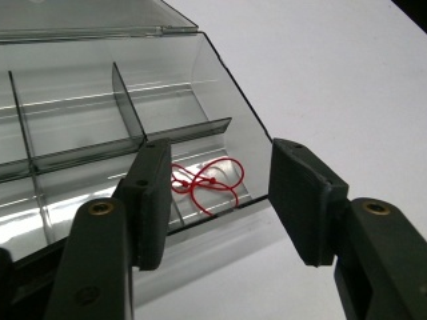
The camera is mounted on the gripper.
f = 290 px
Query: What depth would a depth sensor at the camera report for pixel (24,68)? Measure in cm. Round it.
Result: around 17 centimetres
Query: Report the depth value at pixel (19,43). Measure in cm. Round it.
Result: around 15 centimetres
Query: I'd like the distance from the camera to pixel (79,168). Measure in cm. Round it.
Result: around 16 centimetres
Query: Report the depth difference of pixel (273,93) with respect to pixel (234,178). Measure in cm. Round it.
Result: around 6 centimetres
